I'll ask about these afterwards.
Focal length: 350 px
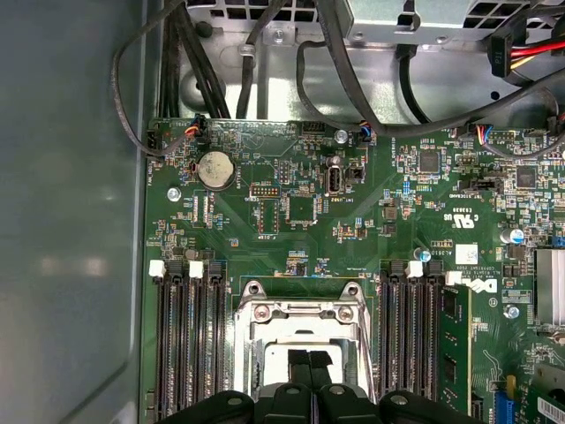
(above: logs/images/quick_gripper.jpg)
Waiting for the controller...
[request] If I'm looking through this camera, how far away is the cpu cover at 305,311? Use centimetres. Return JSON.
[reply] {"estimate_cm": 19.3}
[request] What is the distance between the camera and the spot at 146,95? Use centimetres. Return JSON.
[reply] {"estimate_cm": 19.8}
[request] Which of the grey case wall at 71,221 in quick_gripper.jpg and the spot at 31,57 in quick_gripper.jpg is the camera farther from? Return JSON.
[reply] {"estimate": "grey case wall at 71,221 in quick_gripper.jpg"}
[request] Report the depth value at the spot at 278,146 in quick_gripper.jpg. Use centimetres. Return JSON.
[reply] {"estimate_cm": 20.0}
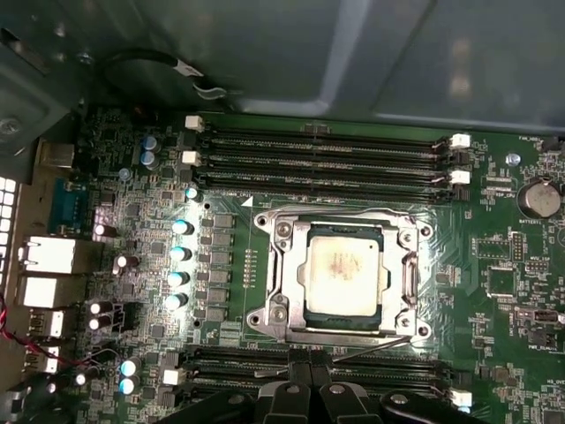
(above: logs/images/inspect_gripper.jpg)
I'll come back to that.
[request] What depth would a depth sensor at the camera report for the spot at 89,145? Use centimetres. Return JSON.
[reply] {"estimate_cm": 20.4}
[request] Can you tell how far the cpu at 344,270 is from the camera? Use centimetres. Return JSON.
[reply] {"estimate_cm": 19.1}
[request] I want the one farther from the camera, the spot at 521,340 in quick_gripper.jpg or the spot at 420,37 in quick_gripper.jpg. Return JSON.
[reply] {"estimate": "spot at 521,340 in quick_gripper.jpg"}
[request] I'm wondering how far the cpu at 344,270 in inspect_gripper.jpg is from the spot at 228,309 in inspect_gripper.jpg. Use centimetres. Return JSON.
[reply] {"estimate_cm": 6.8}
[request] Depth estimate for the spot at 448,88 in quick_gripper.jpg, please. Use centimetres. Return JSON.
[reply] {"estimate_cm": 21.7}
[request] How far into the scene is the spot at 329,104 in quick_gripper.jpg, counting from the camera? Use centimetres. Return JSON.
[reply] {"estimate_cm": 21.6}
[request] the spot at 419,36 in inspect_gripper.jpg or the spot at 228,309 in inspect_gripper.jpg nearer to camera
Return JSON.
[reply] {"estimate": "spot at 419,36 in inspect_gripper.jpg"}
